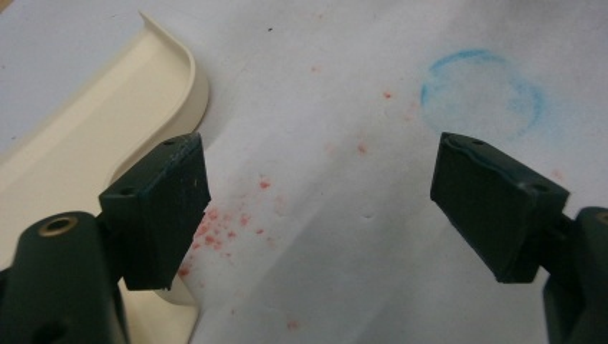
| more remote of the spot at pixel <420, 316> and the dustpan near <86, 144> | The dustpan near <86, 144>. |
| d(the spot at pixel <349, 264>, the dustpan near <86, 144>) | 165 mm. |
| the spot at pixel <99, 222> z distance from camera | 73 mm. |
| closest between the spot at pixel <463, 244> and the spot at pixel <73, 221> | The spot at pixel <73, 221>. |
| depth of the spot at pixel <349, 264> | 117 mm. |
